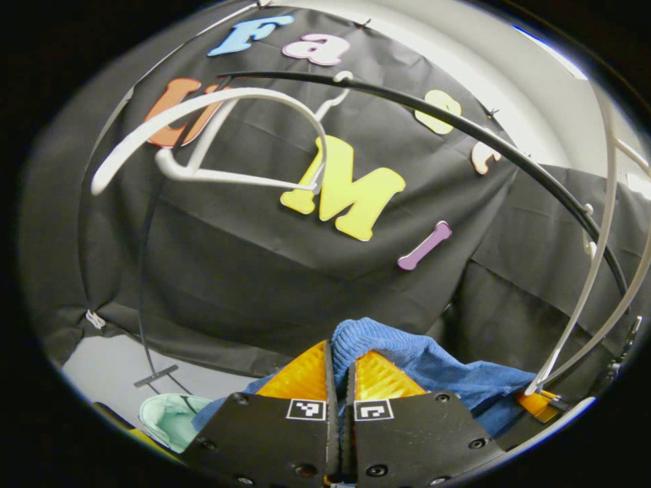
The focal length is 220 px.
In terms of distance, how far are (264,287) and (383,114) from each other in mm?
776

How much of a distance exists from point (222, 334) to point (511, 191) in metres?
1.568

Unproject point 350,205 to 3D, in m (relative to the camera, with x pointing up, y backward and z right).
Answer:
(0.138, -0.674, 0.077)

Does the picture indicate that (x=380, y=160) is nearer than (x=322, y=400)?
No

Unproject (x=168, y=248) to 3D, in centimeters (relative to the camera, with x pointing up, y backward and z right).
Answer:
(-1.4, -60.3, -54.0)

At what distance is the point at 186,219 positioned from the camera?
0.581 metres

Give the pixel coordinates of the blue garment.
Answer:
[446, 376]

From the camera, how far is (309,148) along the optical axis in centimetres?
57.9

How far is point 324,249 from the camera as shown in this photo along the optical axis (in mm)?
715

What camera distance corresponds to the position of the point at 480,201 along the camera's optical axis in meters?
0.760

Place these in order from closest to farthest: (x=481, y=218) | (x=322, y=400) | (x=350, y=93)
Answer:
(x=322, y=400), (x=350, y=93), (x=481, y=218)

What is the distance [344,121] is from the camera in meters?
0.558

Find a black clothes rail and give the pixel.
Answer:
[453, 122]

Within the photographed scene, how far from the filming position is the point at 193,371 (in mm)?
802

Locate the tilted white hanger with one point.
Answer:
(595, 271)

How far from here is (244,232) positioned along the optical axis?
0.640 meters

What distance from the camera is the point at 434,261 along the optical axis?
82.4 centimetres

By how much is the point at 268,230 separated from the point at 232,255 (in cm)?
15.5

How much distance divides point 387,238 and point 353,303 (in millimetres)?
325

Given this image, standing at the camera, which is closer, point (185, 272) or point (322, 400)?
point (322, 400)
